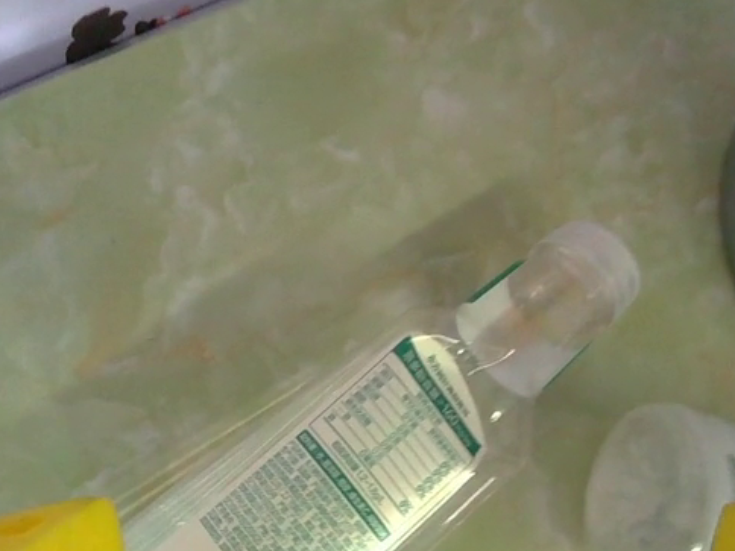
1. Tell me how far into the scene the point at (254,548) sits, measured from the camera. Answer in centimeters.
14.8 centimeters.
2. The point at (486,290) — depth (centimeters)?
21.6 centimeters.
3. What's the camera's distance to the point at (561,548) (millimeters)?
219 millimeters.
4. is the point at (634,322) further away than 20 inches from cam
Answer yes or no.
No.
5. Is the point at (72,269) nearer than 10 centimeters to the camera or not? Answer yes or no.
No.
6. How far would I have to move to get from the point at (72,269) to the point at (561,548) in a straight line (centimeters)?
21.4 centimeters.
